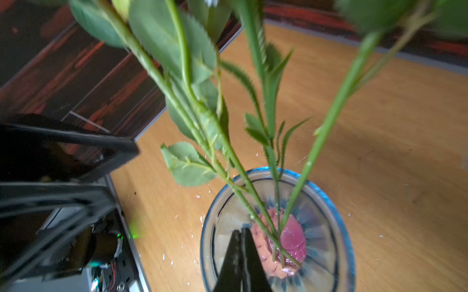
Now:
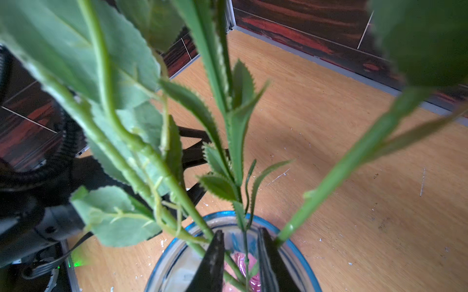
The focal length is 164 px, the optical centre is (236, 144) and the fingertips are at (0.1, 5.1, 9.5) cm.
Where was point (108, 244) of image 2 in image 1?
[181, 183]
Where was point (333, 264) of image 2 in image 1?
[363, 236]
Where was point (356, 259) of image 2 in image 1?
[388, 232]
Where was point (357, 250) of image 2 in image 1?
[389, 223]
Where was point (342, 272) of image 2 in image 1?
[374, 244]
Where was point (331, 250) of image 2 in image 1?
[360, 224]
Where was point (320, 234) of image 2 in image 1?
[349, 209]
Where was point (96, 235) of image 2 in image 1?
[173, 177]
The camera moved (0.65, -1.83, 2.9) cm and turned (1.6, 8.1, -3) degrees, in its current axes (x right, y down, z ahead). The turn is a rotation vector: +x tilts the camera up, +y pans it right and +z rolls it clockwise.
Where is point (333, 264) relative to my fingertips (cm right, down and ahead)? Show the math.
In image 1: (363, 236)
Lens distortion: small, but non-square pixels can throw off triangulation
Depth by eye ≈ 25.2 cm
Right of the camera ≈ 15.0 cm
Down from the camera ≈ 17.2 cm
From the fingertips = (right, down, depth) − fingertips = (15.0, 17.2, 25.2) − (0.1, 5.1, 9.5) = (14.9, 12.1, 15.7) cm
Between the fingers? no
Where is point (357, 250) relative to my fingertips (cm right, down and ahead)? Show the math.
In image 1: (389, 223)
Lens distortion: small, but non-square pixels can throw off triangulation
Depth by eye ≈ 25.4 cm
Right of the camera ≈ 18.8 cm
Down from the camera ≈ 15.3 cm
From the fingertips = (right, down, depth) − fingertips = (18.8, 15.3, 25.4) − (0.1, 5.1, 9.5) = (18.7, 10.2, 15.9) cm
Between the fingers? no
